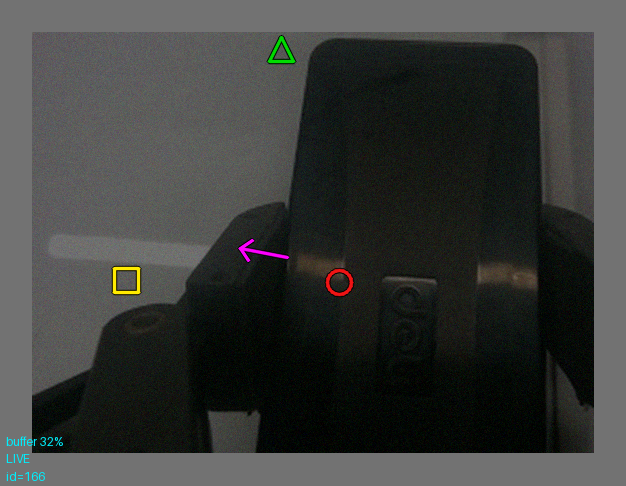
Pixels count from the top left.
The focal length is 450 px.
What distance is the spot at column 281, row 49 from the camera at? 14.2 centimeters.
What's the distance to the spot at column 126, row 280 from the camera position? 13.1 centimeters.
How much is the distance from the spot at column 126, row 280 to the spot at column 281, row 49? 8.2 centimeters.
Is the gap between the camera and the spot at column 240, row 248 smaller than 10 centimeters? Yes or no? Yes.
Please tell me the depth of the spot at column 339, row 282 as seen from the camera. 8.3 centimeters.
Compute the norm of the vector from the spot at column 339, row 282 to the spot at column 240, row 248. 1.9 centimeters.
